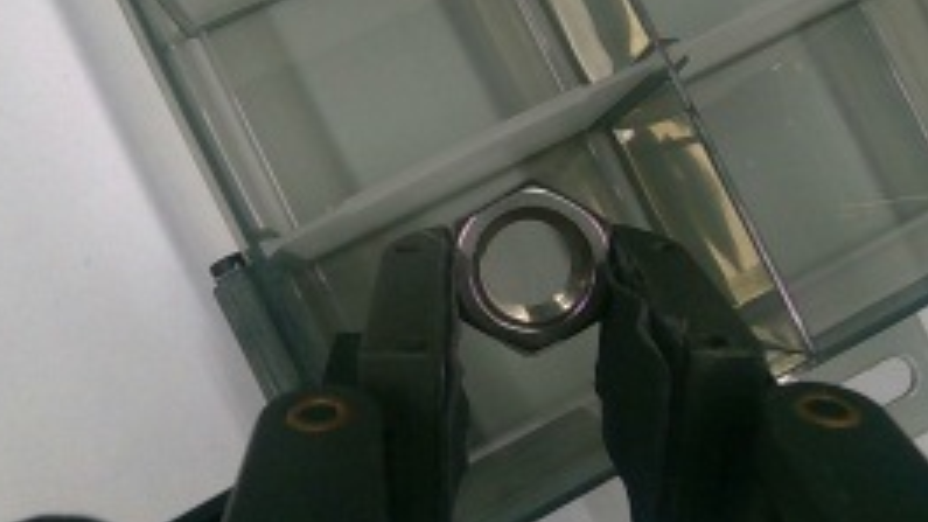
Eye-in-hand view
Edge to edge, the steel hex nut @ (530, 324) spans 1.8 centimetres.
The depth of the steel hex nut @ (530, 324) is 9.7 centimetres.
